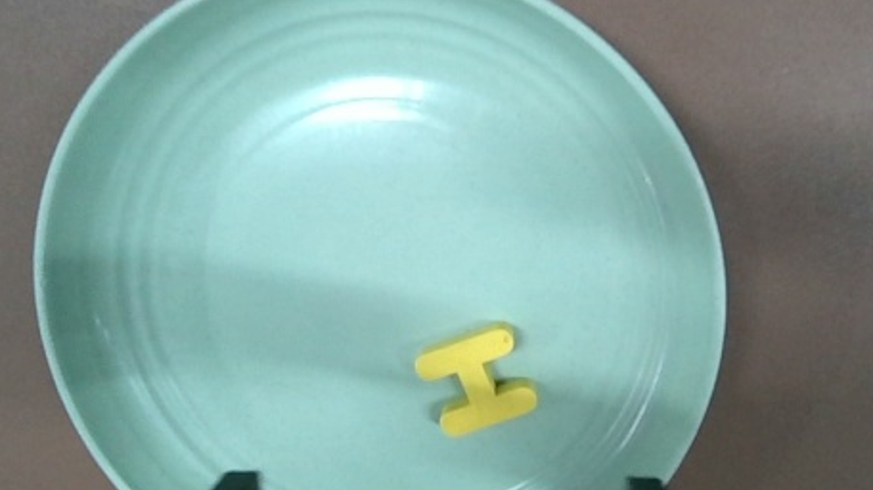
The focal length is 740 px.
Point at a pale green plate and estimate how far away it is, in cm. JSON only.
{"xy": [159, 274], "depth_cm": 23.5}
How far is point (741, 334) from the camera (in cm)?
23.7
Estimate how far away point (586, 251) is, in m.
0.227
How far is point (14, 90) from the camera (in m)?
0.230
